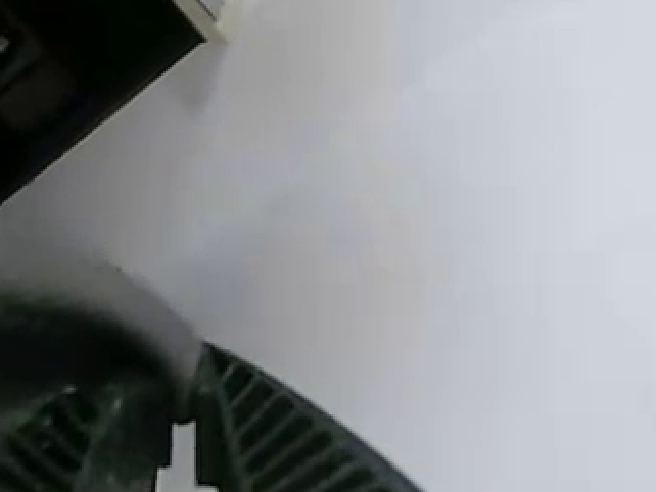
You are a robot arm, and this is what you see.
What's the distance from my viewpoint to the point at (x=520, y=215)? Answer in centimeters. -> Its depth is about 84.3 centimetres.
What's the distance to the point at (x=219, y=248) from the camera position? Answer in centimeters. -> 105.0 centimetres or so.
Could you estimate how much farther the point at (x=338, y=88) is from the camera than the point at (x=569, y=403)? Answer in centimeters. -> Looks like 38.6 centimetres.
Relative to the camera, is the point at (x=579, y=399) farther off than the point at (x=242, y=246)? -> Nope
Tell me the distance between the camera and the point at (x=325, y=60). Answer in centimeters. -> Roughly 114.1 centimetres.
